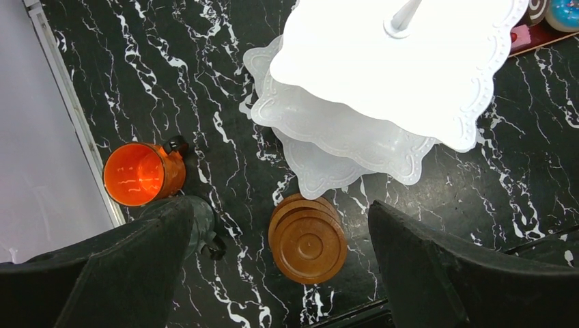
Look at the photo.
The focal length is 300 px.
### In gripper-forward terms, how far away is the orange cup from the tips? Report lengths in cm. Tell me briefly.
The orange cup is 20.8 cm ahead.

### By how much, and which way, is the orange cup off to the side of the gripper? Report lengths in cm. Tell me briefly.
22.1 cm to the left, more or less.

